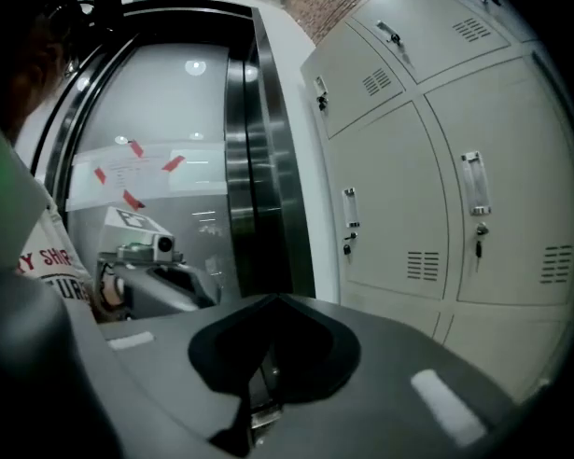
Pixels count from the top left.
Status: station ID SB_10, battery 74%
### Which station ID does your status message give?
SB_10

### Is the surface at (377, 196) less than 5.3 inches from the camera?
No.

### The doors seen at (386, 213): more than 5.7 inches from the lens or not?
Yes.

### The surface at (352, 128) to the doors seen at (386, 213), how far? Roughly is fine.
10 inches.

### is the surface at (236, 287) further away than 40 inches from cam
No.

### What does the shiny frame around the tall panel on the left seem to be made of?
Polished metal, perhaps stainless steel.

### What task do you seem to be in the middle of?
Unclear; the gripper is near a row of lockers and holds nothing obvious.

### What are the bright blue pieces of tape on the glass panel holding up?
The tape is red, not blue; it seems to hold a whitish, see-through sheet.

